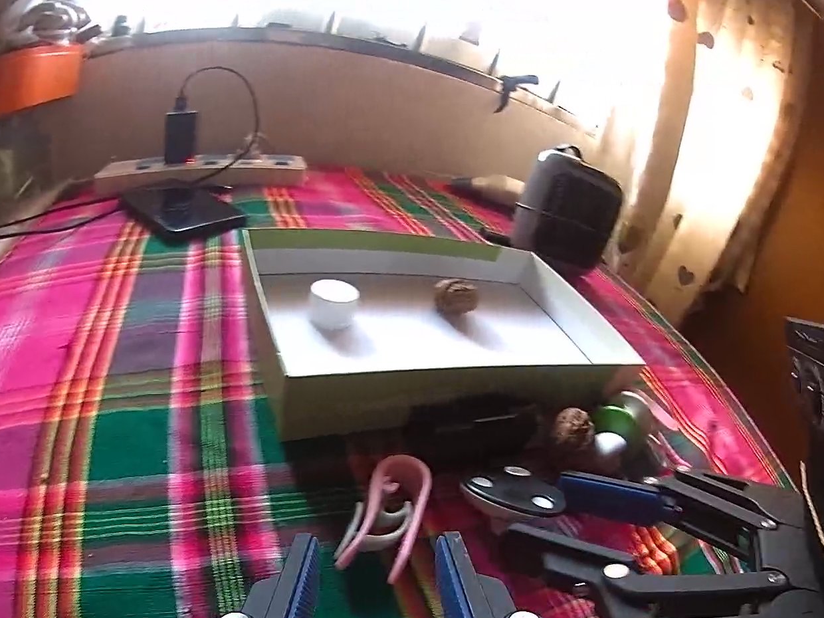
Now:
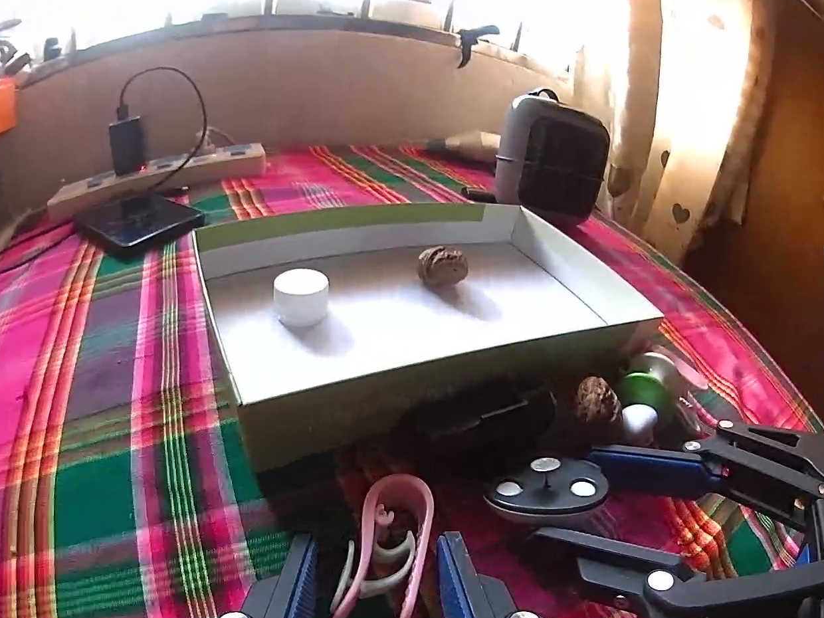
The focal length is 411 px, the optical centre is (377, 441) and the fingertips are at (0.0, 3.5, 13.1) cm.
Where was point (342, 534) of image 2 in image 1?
[351, 499]
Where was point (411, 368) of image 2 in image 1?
[424, 372]
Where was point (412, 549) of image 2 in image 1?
[408, 515]
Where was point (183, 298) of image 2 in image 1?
[225, 287]
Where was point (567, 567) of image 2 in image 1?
[533, 557]
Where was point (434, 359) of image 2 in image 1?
[445, 368]
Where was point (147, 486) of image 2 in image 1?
[182, 440]
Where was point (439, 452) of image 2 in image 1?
[437, 446]
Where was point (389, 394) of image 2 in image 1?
[403, 391]
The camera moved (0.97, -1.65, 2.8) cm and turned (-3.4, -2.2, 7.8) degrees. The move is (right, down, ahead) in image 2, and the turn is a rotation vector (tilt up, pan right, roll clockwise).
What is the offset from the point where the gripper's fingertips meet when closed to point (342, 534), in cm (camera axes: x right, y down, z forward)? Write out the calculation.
In image 1: (351, 499)
Lens distortion: small
Without the rotation = (351, 499) rotated by (3.4, 2.2, -7.8) degrees = (373, 476)
Parallax in y = 476 - 534 = -58 px
Pixels from centre = 476 - 441 = 35 px
Depth = (focal length · move down - pixels from centre · move ahead) / parallax = (411 · (-1.65) - 35 · 2.8) / (-58) = (-678.15 - 98) / (-58) = -776.15 / (-58) = 13.4 cm
Right of the camera = (x - centre x) · depth / focal length = (342 - 377) · 13.4 / 411 = -1.1 cm
Down from the camera = (y - centre y) · depth / focal length = (534 - 441) · 13.4 / 411 = 3.0 cm
From the fingertips = (right, down, depth) - fingertips = (-1.1, 3.0, 13.4) - (0.0, 3.5, 13.1) = (-1.1, -0.5, 0.3) cm
Between the fingers? yes
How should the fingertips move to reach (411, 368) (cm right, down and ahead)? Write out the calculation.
In image 1: (424, 372)
Lens distortion: small
Without the rotation = (424, 372) rotated by (3.4, 2.2, -7.8) degrees = (429, 339)
Parallax in y = 339 - 368 = -29 px
Pixels from centre = 339 - 441 = -102 px
Depth = (focal length · move down - pixels from centre · move ahead) / parallax = (411 · (-1.65) - (-102) · 2.8) / (-29) = (-678.15 - (-285.6)) / (-29) = -392.55 / (-29) = 13.5 cm
Right of the camera = (x - centre x) · depth / focal length = (411 - 377) · 13.5 / 411 = 1.1 cm
Down from the camera = (y - centre y) · depth / focal length = (368 - 441) · 13.5 / 411 = -2.4 cm
From the fingertips = (right, down, depth) - fingertips = (1.1, -2.4, 13.5) - (0.0, 3.5, 13.1) = (1.1, -5.9, 0.4) cm
Between the fingers? no
